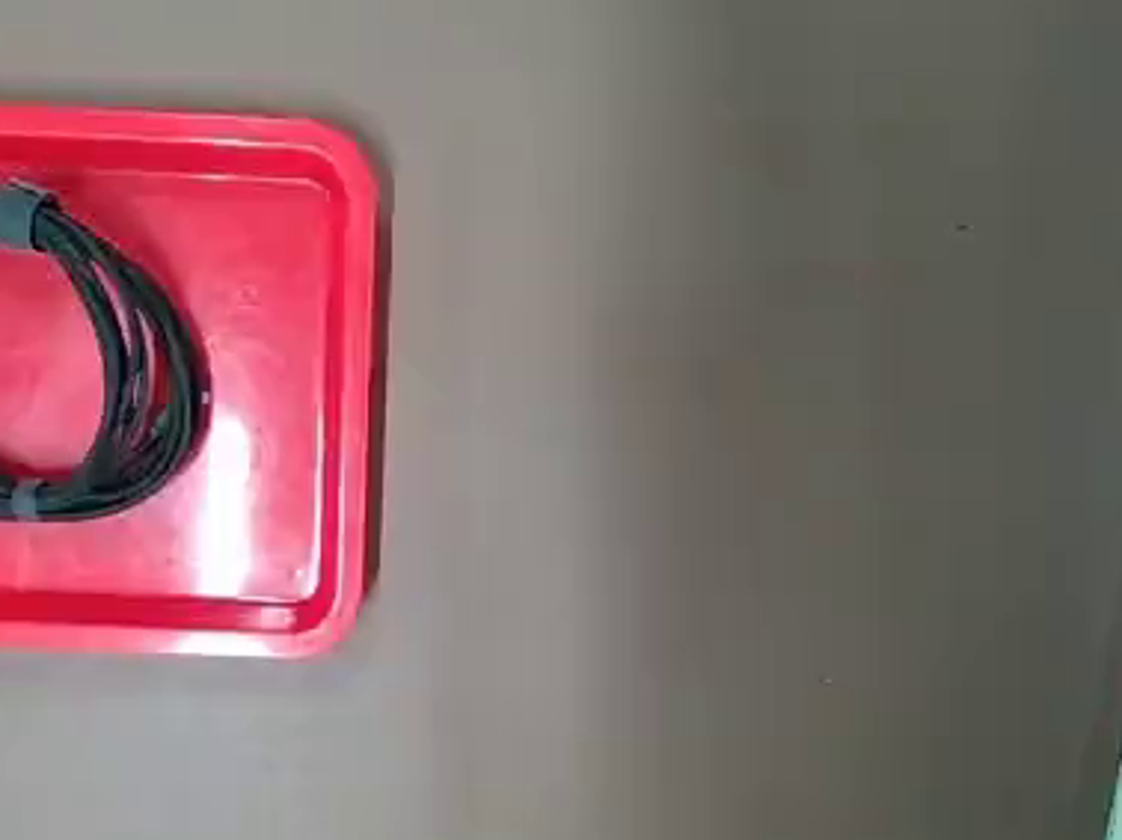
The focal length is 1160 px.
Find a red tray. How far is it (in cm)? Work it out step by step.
Location: (247, 209)
Edges: (11, 643), (33, 109)
Span in the image = √((33 − 11)² + (643 − 109)²) = 534 px
Actual span ≈ 26.4 cm
Depth = focal length × actual span ÷ span in the image = 1160 × 26.4 ÷ 534 = 57.3 cm
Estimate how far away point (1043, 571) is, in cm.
61.3
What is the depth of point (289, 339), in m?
0.59
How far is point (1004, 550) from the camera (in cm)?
61.1
